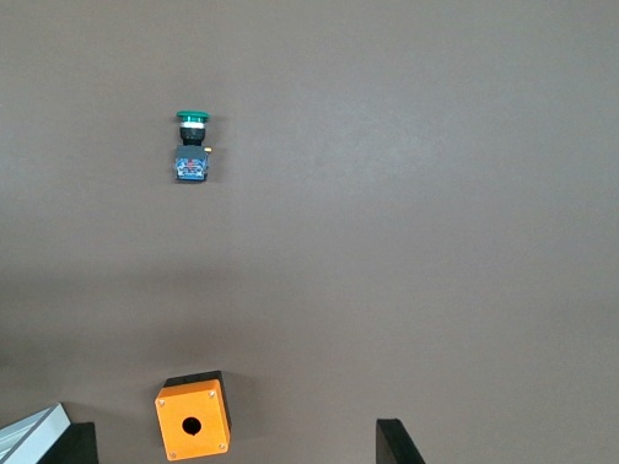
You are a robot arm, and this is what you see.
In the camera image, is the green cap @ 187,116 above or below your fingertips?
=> above
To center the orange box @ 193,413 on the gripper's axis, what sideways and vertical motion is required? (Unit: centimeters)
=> left by 7.2 centimeters, down by 16.5 centimeters
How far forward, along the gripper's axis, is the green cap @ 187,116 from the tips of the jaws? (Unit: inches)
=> 15.7 inches
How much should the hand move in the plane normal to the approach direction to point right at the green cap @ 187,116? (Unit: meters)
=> left by 0.077 meters, up by 0.174 meters
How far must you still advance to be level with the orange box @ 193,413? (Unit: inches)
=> 14.5 inches
